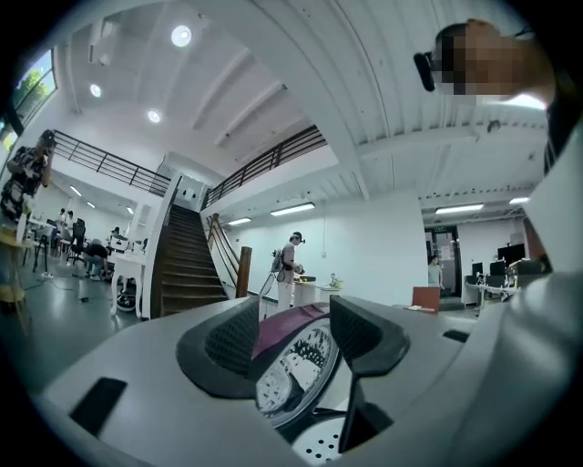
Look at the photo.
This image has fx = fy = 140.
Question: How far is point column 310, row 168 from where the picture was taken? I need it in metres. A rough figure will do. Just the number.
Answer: 1.95

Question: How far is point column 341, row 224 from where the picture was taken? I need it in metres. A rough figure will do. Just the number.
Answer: 2.80

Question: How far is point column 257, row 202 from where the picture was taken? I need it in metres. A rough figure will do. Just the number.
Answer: 3.08

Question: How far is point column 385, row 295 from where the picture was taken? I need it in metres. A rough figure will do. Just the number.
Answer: 2.00

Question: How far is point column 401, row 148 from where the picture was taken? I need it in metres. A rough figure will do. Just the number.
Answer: 1.25

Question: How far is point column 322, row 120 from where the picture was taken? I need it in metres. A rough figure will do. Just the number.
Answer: 1.12

